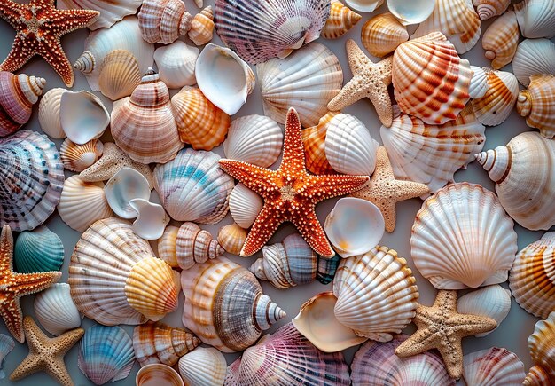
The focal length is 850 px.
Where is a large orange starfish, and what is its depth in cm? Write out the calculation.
Location: (289, 193)
Endpoints: (289, 109), (317, 253)
Apparent size = √((317 - 289)² + (253 - 109)²) = 147 px
True size ≈ 9.8 cm
Distance = focal length × true size / apparent size = 850 × 9.8 / 147 = 56.7 cm
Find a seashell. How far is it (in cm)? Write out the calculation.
Location: (456, 241)
Endpoints: (441, 189), (484, 285)
Apparent size = √((484 - 441)² + (285 - 189)²) = 105 px
True size ≈ 7.0 cm
Distance = focal length × true size / apparent size = 850 × 7.0 / 105 = 56.7 cm
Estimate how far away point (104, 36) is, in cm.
59.3
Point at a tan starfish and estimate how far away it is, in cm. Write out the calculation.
Location: (444, 331)
Endpoints: (395, 352), (490, 318)
Apparent size = √((490 - 395)² + (352 - 318)²) = 101 px
True size ≈ 6.7 cm
Distance = focal length × true size / apparent size = 850 × 6.7 / 101 = 56.4 cm
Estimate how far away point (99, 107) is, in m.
0.59
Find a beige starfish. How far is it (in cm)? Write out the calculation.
Location: (366, 83)
Endpoints: (351, 39), (384, 125)
Apparent size = √((384 - 351)² + (125 - 39)²) = 92 px
True size ≈ 6.2 cm
Distance = focal length × true size / apparent size = 850 × 6.2 / 92 = 57.3 cm
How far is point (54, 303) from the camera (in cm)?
59.1
